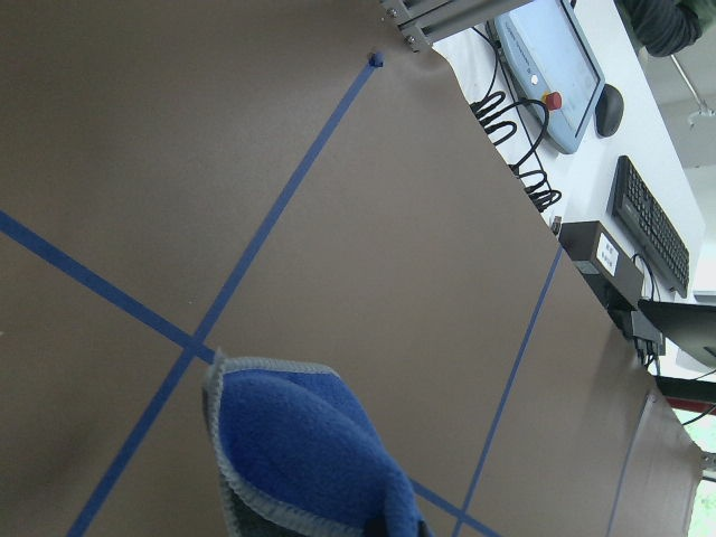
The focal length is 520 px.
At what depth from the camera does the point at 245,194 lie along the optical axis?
422mm

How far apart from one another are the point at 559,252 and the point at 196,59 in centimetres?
56.6

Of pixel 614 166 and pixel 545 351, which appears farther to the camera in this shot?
pixel 614 166

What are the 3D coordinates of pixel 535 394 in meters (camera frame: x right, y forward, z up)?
(0.242, 0.713, -0.168)

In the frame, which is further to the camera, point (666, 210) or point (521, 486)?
point (666, 210)

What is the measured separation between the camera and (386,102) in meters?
0.525

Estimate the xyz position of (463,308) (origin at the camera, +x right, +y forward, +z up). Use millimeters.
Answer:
(123, 610, -43)

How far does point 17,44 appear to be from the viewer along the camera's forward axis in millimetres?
319

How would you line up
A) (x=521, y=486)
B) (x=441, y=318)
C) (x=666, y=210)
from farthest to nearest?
(x=666, y=210)
(x=521, y=486)
(x=441, y=318)

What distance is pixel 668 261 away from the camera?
4.033 feet

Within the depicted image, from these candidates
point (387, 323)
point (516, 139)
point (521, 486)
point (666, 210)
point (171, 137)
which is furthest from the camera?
point (666, 210)

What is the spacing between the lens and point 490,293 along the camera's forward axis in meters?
0.644

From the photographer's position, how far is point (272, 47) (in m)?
0.438

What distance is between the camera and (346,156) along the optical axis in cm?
49.2

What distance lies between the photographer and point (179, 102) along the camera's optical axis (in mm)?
387

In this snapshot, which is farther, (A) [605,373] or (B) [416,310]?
(A) [605,373]

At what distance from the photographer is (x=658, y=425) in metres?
1.010

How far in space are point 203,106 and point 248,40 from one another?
0.240 feet

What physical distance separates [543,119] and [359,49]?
1.601 feet

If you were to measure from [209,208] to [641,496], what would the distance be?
96.3 cm

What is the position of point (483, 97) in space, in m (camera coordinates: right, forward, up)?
(0.190, 0.790, 0.264)

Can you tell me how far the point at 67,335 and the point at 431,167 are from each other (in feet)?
1.274

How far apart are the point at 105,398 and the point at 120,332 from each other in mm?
45
